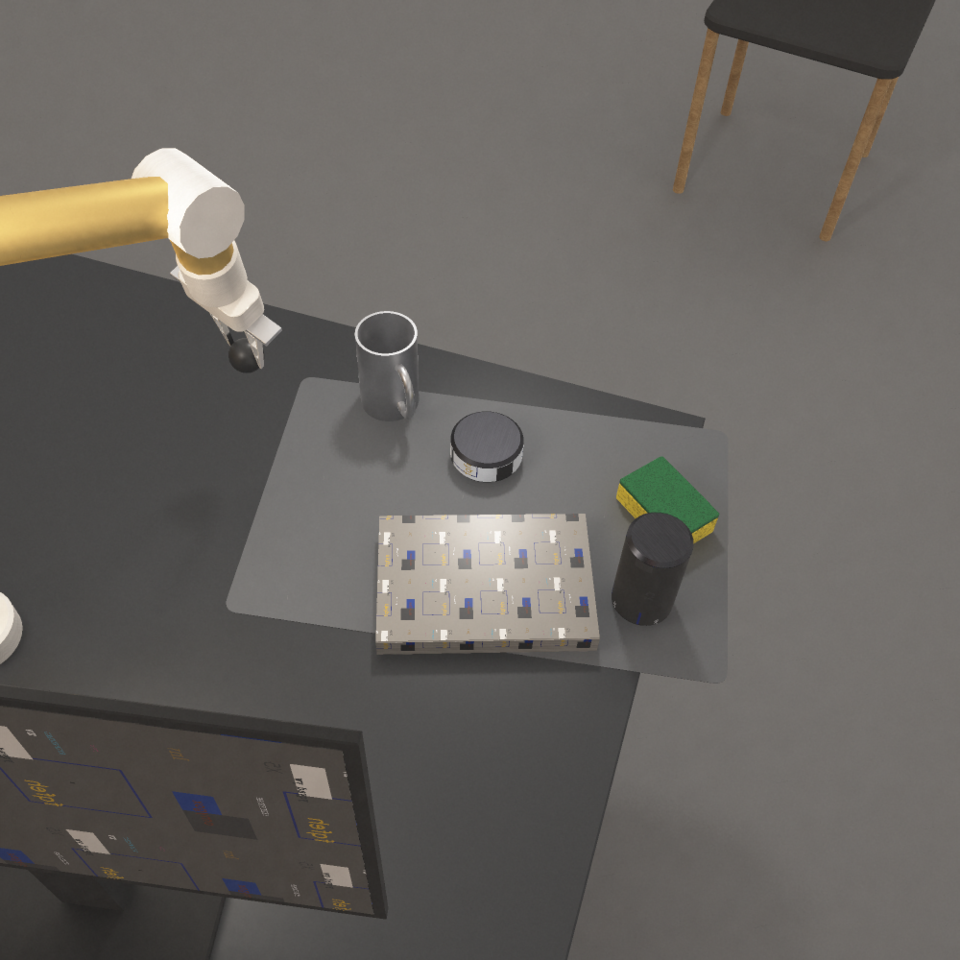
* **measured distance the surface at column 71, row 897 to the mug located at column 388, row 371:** 24.2in
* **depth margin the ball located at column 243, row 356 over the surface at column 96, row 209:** 11.6in
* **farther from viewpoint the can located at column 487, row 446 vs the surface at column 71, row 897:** the can located at column 487, row 446
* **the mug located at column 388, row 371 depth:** 46.5in
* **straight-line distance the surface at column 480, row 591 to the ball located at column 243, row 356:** 13.8in
